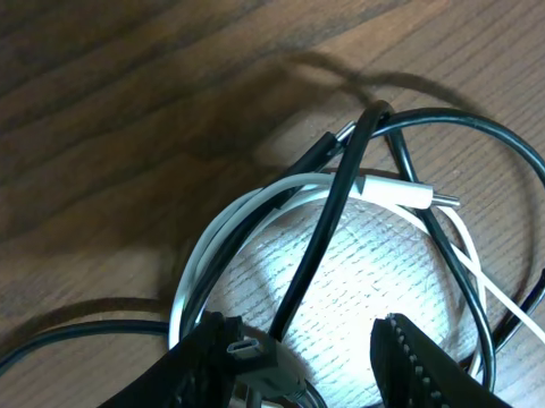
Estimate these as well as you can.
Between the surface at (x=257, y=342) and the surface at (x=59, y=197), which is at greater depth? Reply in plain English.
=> The surface at (x=59, y=197) is further away.
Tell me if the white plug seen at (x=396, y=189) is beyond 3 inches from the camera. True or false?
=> True.
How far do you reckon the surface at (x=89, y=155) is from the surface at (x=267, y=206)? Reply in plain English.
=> Roughly 2 inches.
